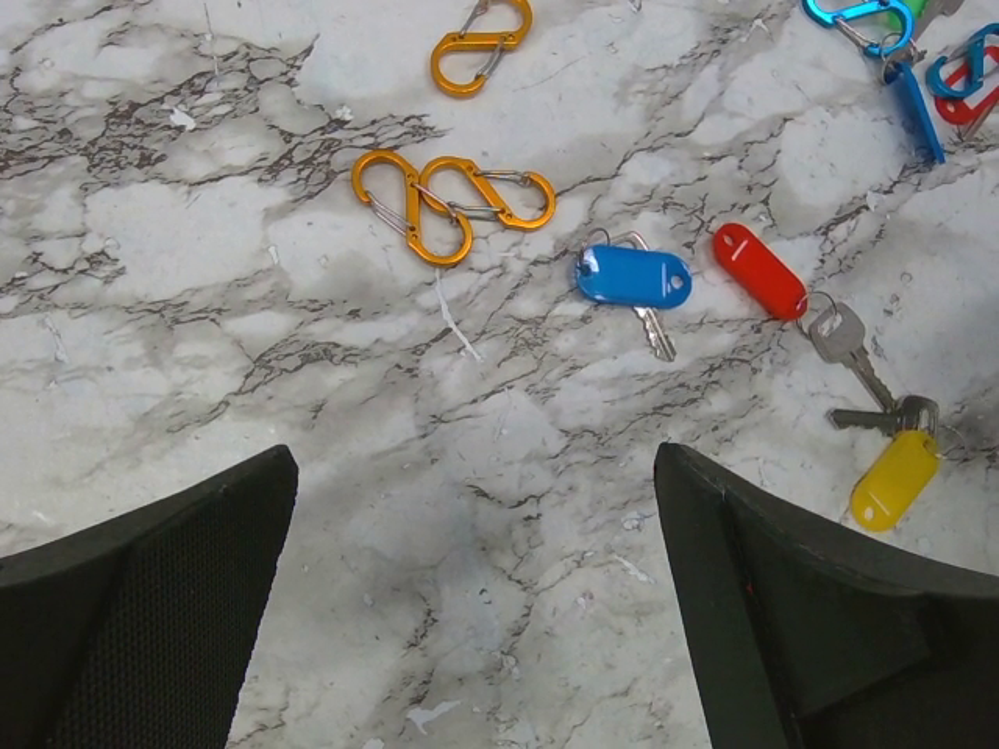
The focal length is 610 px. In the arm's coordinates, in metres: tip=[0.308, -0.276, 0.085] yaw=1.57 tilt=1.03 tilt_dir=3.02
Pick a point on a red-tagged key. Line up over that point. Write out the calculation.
Red-tagged key: pixel (743, 256)
Where the gripper would land: (445, 463)
Error right in the picture ≈ 0.118 m
Error up in the picture ≈ 0.081 m
Picture right, in the arm's axes = (cos(yaw), sin(yaw)) = (cos(1.57), sin(1.57)) = (0.001, 1.000)
Picture up, in the arm's axes = (-sin(yaw), cos(yaw)) = (-1.000, 0.001)
Move = error right · picture right + error up · picture up = 0.118 · (0.001, 1.000) + 0.081 · (-1.000, 0.001) = (-0.081, 0.118) m
Goal = tip + move = (0.308, -0.276) + (-0.081, 0.118) = (0.227, -0.158) m
Length of the move = √((-0.081)² + 0.118²) = 0.143 m
Lined up already (within 0.02 m)? 0.143 ≥ 0.02, so no
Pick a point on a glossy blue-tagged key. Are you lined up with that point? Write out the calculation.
Glossy blue-tagged key: pixel (626, 276)
Where the gripper would land: (445, 463)
Error right in the picture ≈ 0.067 m
Error up in the picture ≈ 0.069 m
Picture right, in the arm's axes = (cos(yaw), sin(yaw)) = (cos(1.57), sin(1.57)) = (0.001, 1.000)
Picture up, in the arm's axes = (-sin(yaw), cos(yaw)) = (-1.000, 0.001)
Move = error right · picture right + error up · picture up = 0.067 · (0.001, 1.000) + 0.069 · (-1.000, 0.001) = (-0.069, 0.067) m
Goal = tip + move = (0.308, -0.276) + (-0.069, 0.067) = (0.239, -0.209) m
Length of the move = √((-0.069)² + 0.067²) = 0.096 m
Lined up (within 0.02 m)? 0.096 ≥ 0.02, so no
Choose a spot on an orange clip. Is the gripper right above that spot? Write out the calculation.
Orange clip: pixel (497, 42)
Where the gripper would land: (445, 463)
Error right in the picture ≈ 0.017 m
Error up in the picture ≈ 0.160 m
Picture right, in the arm's axes = (cos(yaw), sin(yaw)) = (cos(1.57), sin(1.57)) = (0.001, 1.000)
Picture up, in the arm's axes = (-sin(yaw), cos(yaw)) = (-1.000, 0.001)
Move = error right · picture right + error up · picture up = 0.017 · (0.001, 1.000) + 0.160 · (-1.000, 0.001) = (-0.160, 0.017) m
Goal = tip + move = (0.308, -0.276) + (-0.160, 0.017) = (0.148, -0.259) m
Length of the move = √((-0.160)² + 0.017²) = 0.161 m
Lined up (within 0.02 m)? 0.161 ≥ 0.02, so no
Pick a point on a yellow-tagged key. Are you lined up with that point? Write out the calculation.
Yellow-tagged key: pixel (907, 467)
Where the gripper would land: (445, 463)
Error right in the picture ≈ 0.189 m
Error up in the picture ≈ -0.003 m
Picture right, in the arm's axes = (cos(yaw), sin(yaw)) = (cos(1.57), sin(1.57)) = (0.001, 1.000)
Picture up, in the arm's axes = (-sin(yaw), cos(yaw)) = (-1.000, 0.001)
Move = error right · picture right + error up · picture up = 0.189 · (0.001, 1.000) + (-0.003) · (-1.000, 0.001) = (0.003, 0.189) m
Goal = tip + move = (0.308, -0.276) + (0.003, 0.189) = (0.311, -0.087) m
Length of the move = √(0.003² + 0.189²) = 0.189 m
Lined up (within 0.02 m)? 0.189 ≥ 0.02, so no
